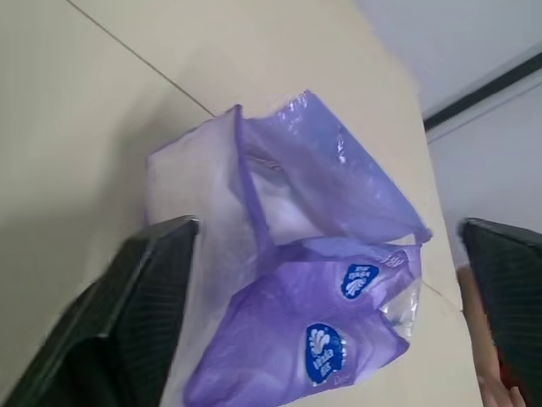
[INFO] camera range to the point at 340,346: 0.12 metres
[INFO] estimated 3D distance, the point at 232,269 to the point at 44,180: 0.08 metres
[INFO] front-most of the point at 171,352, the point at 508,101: the point at 171,352
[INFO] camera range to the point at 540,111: 0.85 metres
